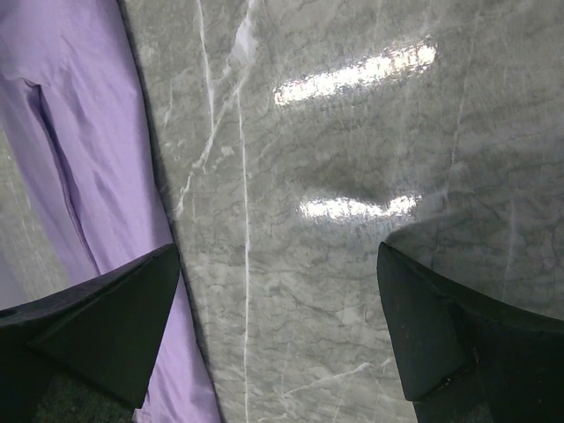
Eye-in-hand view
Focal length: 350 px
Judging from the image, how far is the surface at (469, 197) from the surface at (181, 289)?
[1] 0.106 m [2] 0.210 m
[2] 0.210 m
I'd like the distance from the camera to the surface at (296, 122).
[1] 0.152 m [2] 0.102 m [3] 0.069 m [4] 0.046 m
[1] 0.152 m
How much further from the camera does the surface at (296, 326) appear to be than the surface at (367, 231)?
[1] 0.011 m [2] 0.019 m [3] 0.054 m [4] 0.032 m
[3] 0.054 m
